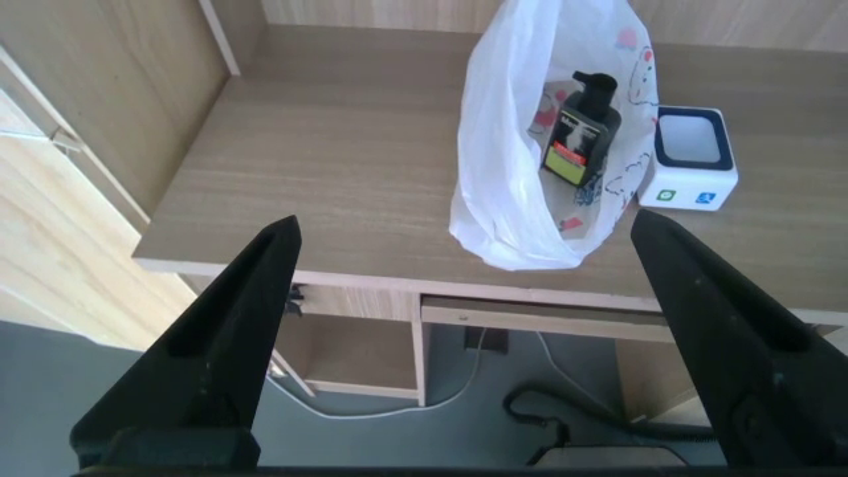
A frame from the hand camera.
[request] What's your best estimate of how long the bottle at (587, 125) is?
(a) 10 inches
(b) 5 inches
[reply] b
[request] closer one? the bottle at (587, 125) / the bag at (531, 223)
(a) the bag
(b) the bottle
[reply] a
